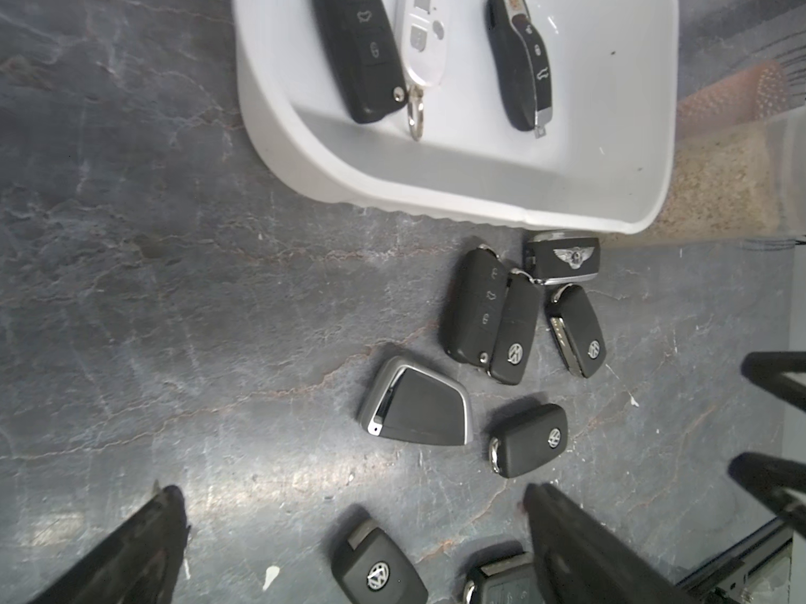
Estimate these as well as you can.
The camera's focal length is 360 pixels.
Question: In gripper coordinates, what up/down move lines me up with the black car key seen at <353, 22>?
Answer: 0.119 m up

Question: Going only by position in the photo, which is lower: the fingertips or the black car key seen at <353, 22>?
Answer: The fingertips

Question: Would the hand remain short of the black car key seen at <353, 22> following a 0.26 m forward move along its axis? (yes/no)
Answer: No

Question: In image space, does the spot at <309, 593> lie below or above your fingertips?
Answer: Below

